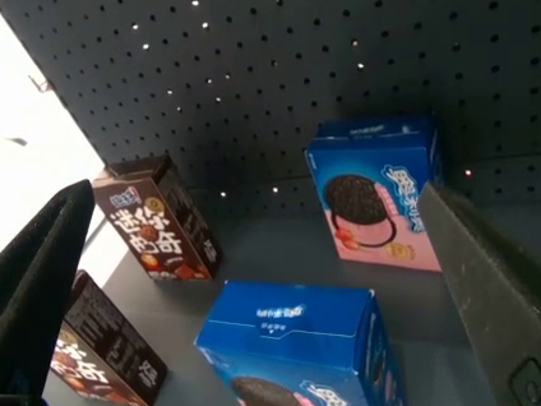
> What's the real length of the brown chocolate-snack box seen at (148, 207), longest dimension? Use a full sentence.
Judging from the image, the brown chocolate-snack box seen at (148, 207) is about 15.5 centimetres long.
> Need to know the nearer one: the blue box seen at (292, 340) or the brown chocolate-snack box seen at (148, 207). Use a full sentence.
Looking at the blue box seen at (292, 340) and the brown chocolate-snack box seen at (148, 207), the camera sits closer to the blue box.
